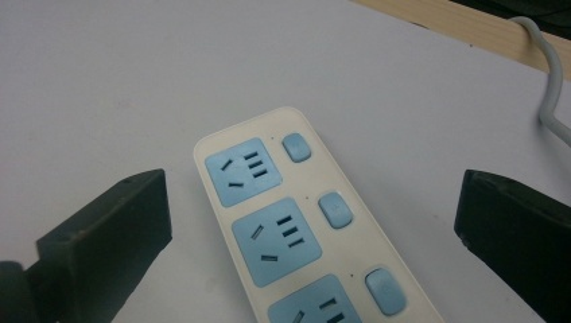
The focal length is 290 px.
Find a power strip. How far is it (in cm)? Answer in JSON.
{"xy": [323, 272], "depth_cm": 13.1}
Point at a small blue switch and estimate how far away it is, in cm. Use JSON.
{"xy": [294, 143], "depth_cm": 16.6}
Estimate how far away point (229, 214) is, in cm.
14.6
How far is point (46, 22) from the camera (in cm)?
28.8
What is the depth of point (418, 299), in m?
0.123
